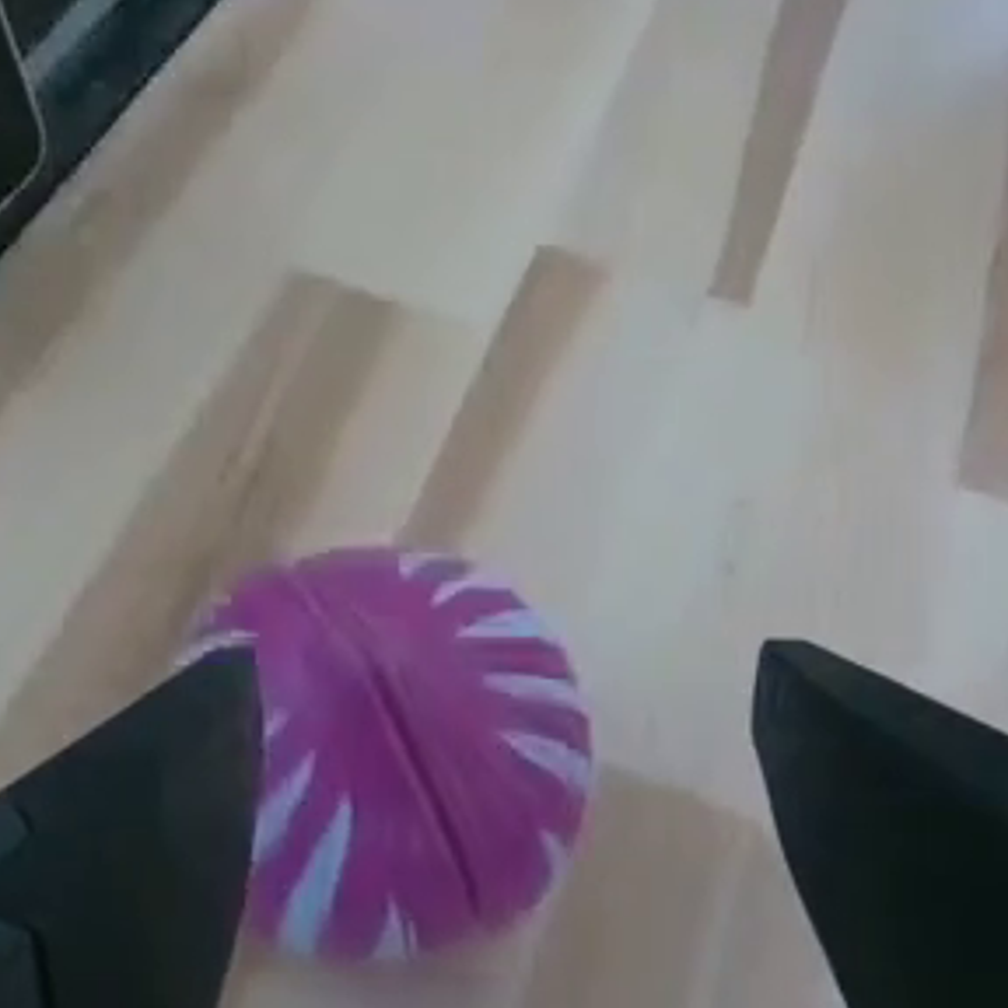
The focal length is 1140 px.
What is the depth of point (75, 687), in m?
0.176
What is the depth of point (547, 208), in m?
0.239
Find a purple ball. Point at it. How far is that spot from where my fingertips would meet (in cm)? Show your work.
Where the fingertips would meet: at (513, 687), depth ~ 10.9 cm
Purple ball: at (425, 775), depth ~ 12.8 cm
Forward = object depth - fingertip depth = 12.8 - 10.9 = 1.9 cm
Right of the fingertips ~ -0.8 cm
Down from the fingertips ~ 1.3 cm
Straight-line distance = sqrt(forward**2 + right**2 + down**2) = sqrt(1.9**2 + (-0.8)**2 + 1.3**2) = 2.4 cm
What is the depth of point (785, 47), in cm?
27.3
